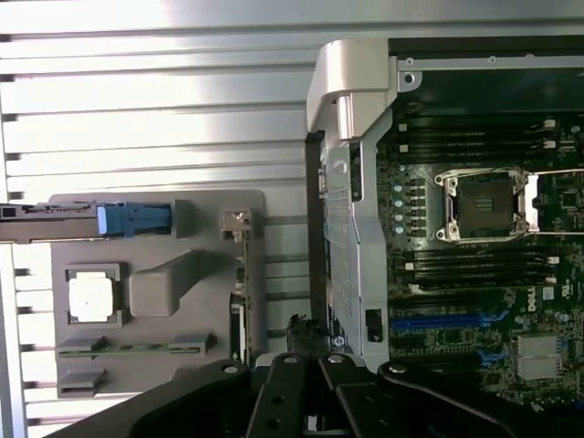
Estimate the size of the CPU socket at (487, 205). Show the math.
Real span: about 8.7 cm
Edges: (445, 206), (532, 204)
Span in the image = sqrt((532 - 445)^2 + (206 - 204)^2) = 87 px
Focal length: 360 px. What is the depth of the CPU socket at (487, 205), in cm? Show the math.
Depth = focal length * real span / span in the image = 360 * 8.7 / 87 = 36.0 cm
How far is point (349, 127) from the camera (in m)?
0.214
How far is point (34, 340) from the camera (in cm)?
37.3
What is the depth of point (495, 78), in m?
0.234
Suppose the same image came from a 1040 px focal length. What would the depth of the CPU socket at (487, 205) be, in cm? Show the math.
Depth = focal length * real span / span in the image = 1040 * 8.7 / 87 = 104.0 cm
